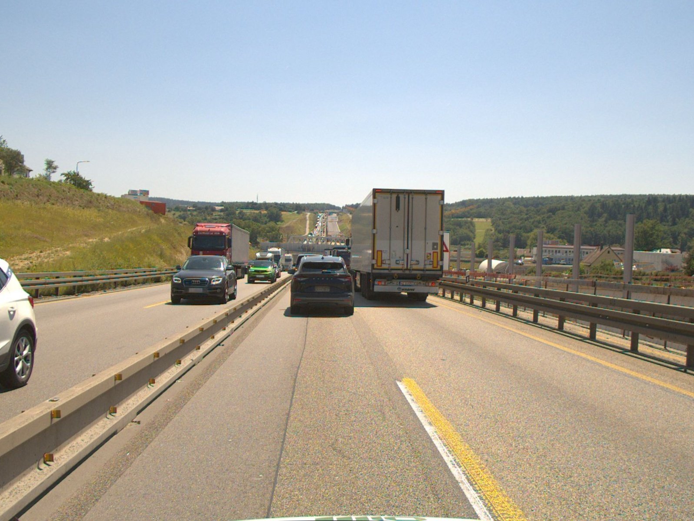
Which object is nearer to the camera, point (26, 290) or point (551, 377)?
point (26, 290)

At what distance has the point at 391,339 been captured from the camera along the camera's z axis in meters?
13.7

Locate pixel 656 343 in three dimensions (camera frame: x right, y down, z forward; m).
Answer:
(6.17, 1.58, 14.07)

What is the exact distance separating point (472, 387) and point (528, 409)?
4.14 ft

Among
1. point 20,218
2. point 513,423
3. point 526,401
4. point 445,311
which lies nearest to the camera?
point 513,423

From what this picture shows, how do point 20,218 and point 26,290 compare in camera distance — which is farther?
point 20,218

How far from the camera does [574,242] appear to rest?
2968 centimetres

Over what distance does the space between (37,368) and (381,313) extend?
41.7 feet

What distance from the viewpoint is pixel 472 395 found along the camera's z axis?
804 cm

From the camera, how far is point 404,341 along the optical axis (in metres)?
13.3

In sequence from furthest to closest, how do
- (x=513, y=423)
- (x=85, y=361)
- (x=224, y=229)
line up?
(x=224, y=229)
(x=85, y=361)
(x=513, y=423)

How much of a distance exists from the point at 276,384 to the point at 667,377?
17.7 feet

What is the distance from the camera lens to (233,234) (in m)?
51.5

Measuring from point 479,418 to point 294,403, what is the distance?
6.25 feet

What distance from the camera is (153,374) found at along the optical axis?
25.1 ft

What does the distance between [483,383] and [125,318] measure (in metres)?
11.3

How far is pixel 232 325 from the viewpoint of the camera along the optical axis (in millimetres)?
14592

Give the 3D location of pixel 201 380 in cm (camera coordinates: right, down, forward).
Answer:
(-182, 143, 874)

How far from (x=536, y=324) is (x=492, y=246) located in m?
27.2

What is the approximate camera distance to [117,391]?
6282 millimetres

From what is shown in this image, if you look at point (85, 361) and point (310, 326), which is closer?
point (85, 361)

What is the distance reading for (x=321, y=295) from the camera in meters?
18.8

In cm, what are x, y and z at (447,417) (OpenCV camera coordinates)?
(98, 146, 688)
